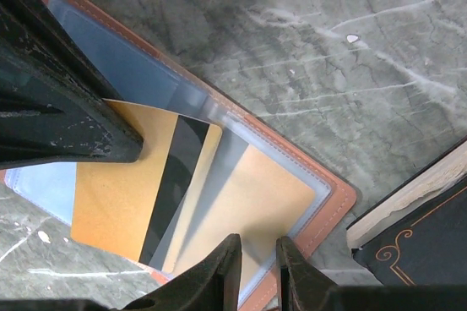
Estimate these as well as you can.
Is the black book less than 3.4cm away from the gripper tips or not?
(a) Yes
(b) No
b
